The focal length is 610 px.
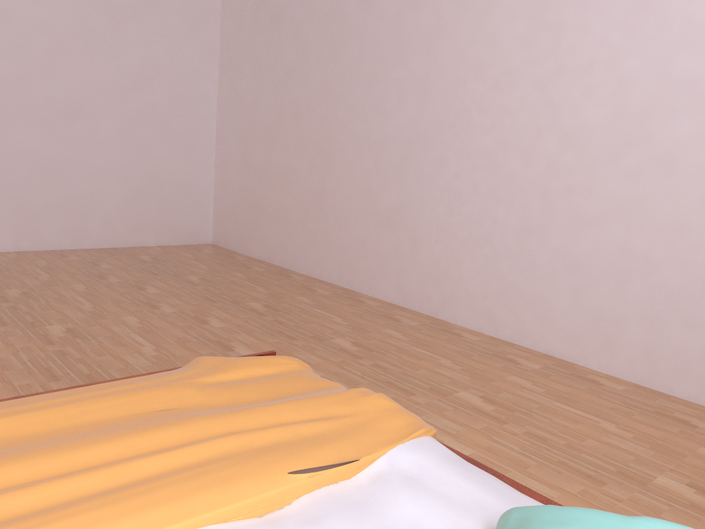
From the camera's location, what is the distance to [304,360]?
2.80 meters

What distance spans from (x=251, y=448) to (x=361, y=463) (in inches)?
9.0

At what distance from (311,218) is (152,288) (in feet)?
4.32

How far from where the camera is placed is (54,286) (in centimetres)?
375

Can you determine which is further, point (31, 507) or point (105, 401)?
point (105, 401)

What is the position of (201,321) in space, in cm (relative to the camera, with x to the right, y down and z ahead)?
(-81, 30, 327)

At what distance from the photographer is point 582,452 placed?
2.10 meters

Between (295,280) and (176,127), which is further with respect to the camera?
(176,127)

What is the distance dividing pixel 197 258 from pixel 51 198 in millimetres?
1208

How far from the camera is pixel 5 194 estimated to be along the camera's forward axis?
4571 millimetres

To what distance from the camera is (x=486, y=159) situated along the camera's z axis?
341 cm

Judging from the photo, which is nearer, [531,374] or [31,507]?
[31,507]

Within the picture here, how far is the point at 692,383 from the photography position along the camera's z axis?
8.76ft

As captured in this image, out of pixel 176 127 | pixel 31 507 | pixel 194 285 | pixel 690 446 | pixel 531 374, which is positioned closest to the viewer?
pixel 31 507

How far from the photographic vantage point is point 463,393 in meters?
2.55

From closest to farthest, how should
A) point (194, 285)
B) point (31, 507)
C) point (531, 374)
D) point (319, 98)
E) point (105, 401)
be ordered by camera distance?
point (31, 507)
point (105, 401)
point (531, 374)
point (194, 285)
point (319, 98)

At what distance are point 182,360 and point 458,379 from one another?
1217mm

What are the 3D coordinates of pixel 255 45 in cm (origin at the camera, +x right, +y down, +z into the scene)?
(-80, -182, 505)

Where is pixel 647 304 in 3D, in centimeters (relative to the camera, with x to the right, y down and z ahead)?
(135, 18, 280)

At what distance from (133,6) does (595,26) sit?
368 centimetres

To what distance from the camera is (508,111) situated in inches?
129

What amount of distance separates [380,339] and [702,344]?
4.86 ft

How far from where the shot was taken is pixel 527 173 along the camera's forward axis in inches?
127
